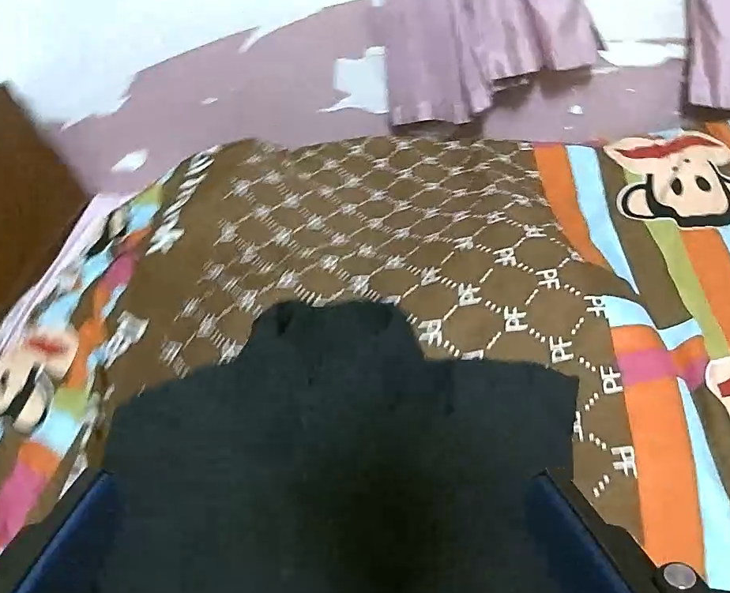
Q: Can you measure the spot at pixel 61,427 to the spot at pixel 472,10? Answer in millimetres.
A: 1051
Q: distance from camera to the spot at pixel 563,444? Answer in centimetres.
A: 41.0
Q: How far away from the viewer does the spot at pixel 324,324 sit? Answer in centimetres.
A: 54.0
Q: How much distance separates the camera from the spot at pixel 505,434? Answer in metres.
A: 0.437
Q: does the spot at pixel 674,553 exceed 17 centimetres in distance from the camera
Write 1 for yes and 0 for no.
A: 1
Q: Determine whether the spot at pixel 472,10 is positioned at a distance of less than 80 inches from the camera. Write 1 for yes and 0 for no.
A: 1
